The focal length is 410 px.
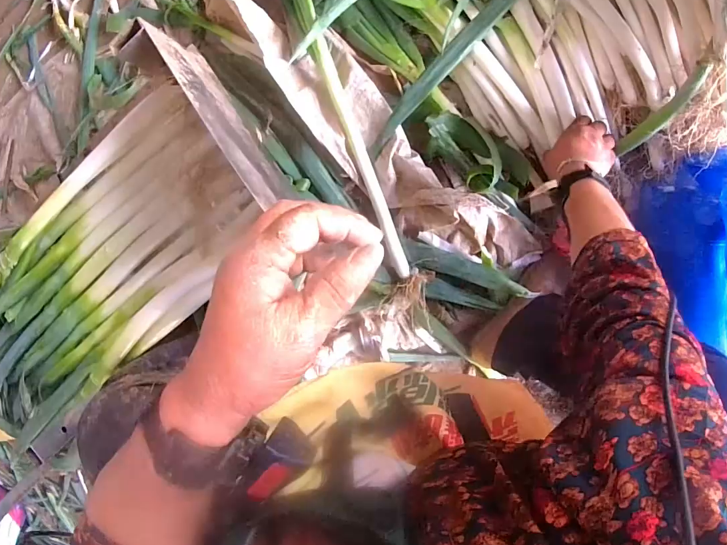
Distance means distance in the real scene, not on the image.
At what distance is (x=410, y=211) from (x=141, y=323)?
41.7 centimetres

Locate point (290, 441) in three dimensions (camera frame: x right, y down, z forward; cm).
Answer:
(-4.3, 9.9, 22.4)

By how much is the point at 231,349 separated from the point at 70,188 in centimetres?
44.7

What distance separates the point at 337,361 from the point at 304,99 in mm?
444

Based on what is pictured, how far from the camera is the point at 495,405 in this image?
454 millimetres

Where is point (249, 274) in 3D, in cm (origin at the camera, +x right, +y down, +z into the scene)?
(-5.5, 0.1, 19.2)

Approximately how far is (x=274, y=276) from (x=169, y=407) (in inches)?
3.63

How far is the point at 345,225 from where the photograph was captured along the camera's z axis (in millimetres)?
224

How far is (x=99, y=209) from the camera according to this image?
47.1cm

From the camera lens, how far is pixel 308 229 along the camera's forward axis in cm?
21.4

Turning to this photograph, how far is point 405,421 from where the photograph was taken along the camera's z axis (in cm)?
46.3

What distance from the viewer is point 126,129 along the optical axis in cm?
43.1

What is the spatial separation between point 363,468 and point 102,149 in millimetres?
485

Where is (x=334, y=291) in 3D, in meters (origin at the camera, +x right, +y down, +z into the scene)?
(-0.014, 0.009, 0.200)

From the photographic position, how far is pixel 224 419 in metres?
0.190

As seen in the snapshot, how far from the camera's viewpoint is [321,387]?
0.405 metres

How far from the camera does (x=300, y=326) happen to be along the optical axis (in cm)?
19.0
